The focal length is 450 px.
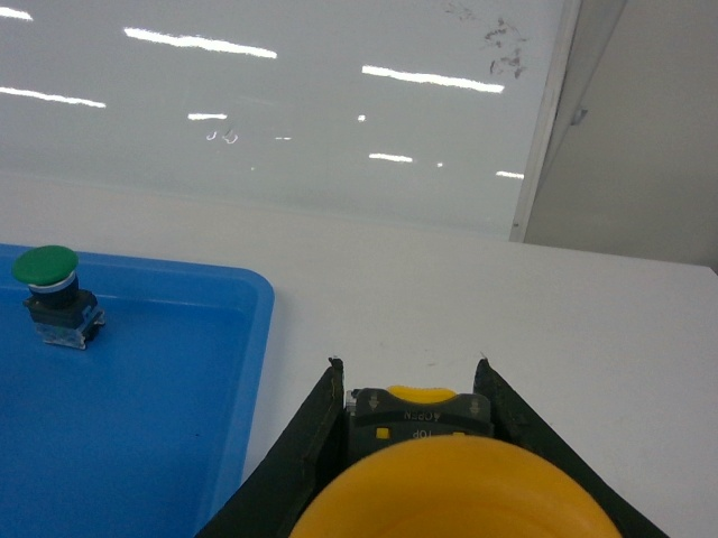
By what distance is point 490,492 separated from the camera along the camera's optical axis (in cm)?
6.3

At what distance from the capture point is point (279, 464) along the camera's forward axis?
6.9 cm

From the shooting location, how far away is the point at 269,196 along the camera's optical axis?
1.796 ft

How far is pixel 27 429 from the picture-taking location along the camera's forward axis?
11.54 inches

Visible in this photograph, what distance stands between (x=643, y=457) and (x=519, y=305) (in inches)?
6.87

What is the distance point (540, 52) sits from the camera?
52.4 cm

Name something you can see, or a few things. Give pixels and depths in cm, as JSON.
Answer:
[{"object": "yellow button", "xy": [450, 488], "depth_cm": 6.2}, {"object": "white table", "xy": [505, 302], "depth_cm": 47.5}]

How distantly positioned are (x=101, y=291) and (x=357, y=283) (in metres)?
0.23

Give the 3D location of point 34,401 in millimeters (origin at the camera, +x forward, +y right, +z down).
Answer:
(307, -228, 83)

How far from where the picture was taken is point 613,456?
1.164ft

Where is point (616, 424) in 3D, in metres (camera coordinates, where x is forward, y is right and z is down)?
(0.379, 0.208, 0.121)

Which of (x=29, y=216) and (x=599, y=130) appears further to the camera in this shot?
(x=599, y=130)

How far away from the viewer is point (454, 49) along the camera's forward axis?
51.5 cm

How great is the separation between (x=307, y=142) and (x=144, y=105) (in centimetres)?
18.5

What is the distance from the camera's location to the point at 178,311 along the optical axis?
387 millimetres

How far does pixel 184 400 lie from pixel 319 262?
199mm

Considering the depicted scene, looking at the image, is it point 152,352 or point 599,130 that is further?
point 599,130

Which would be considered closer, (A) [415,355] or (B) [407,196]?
(A) [415,355]
